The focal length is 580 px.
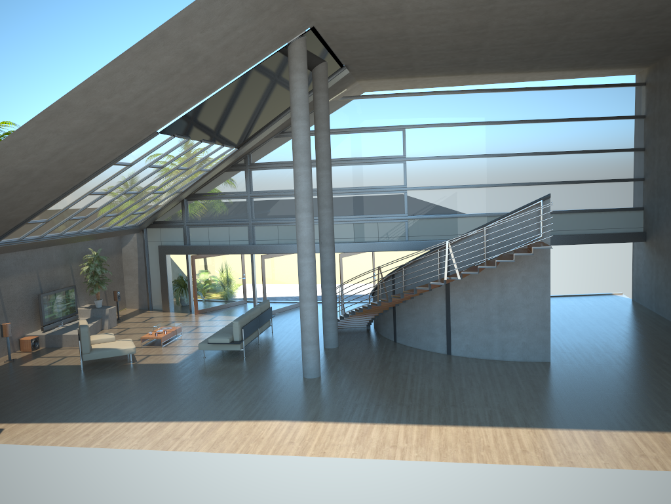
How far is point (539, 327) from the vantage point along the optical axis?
12.6 meters

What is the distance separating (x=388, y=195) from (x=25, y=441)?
1174 cm

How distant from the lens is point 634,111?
57.3ft

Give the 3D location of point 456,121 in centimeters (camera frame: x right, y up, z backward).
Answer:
(364, 394, -1751)

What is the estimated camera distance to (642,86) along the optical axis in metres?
17.6

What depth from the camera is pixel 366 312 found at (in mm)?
14254

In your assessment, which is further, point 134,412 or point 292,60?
point 292,60

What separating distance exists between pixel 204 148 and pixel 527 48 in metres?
8.44

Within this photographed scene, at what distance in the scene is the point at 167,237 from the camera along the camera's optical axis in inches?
781

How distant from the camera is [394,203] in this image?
1786 centimetres

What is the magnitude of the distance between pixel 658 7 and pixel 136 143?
10.7 metres

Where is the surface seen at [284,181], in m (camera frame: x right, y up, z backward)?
(-1.62, 2.22, -18.34)

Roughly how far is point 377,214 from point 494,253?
5820 millimetres

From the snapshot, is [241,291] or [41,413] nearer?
[41,413]

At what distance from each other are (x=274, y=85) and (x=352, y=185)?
5.27 m

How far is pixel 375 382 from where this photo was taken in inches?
463

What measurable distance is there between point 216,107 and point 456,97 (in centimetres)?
798

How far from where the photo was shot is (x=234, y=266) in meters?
20.4

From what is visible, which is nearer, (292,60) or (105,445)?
(105,445)

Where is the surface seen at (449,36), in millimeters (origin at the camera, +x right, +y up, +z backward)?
(2492, 4691, -12665)

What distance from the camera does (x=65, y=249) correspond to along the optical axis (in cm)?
1745

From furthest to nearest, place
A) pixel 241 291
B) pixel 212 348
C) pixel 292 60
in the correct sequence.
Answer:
1. pixel 241 291
2. pixel 212 348
3. pixel 292 60

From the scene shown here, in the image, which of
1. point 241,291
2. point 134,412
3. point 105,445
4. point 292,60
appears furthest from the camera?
point 241,291
